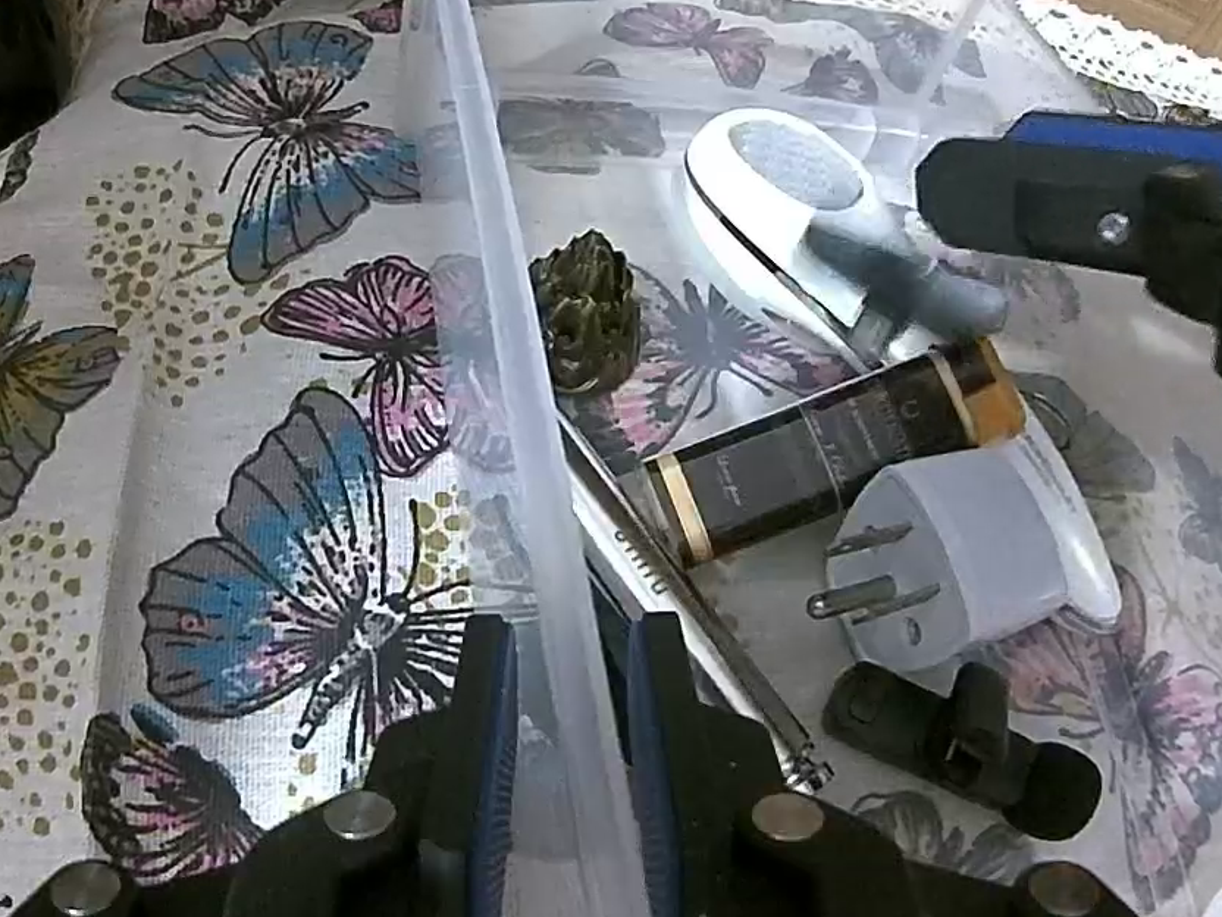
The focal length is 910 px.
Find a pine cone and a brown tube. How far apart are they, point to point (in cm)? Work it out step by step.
Pine cone: pixel (585, 306), depth ≈ 18.2 cm
Brown tube: pixel (827, 453), depth ≈ 16.9 cm
Gap across the image ≈ 5.5 cm
Depth gap = 18.2 - 16.9 = 1.3 cm
Total distance = √(gap across the image² + depth gap²) = √(5.5² + 1.3²) = 5.7 cm
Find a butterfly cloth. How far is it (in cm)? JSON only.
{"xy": [63, 379], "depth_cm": 17.2}
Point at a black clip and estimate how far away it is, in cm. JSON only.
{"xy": [959, 739], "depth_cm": 14.5}
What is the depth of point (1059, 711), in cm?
17.5
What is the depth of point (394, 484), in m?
0.174
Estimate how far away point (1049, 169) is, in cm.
12.5
